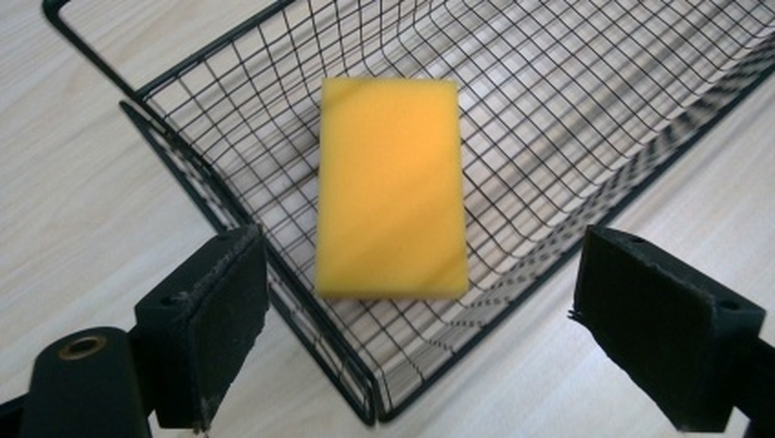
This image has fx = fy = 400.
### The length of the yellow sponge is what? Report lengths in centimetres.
Probably 10.6 centimetres.

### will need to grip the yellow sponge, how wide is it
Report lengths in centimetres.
That'd be about 6.6 centimetres.

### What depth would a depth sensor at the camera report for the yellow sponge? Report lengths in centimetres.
I'd estimate 18.1 centimetres.

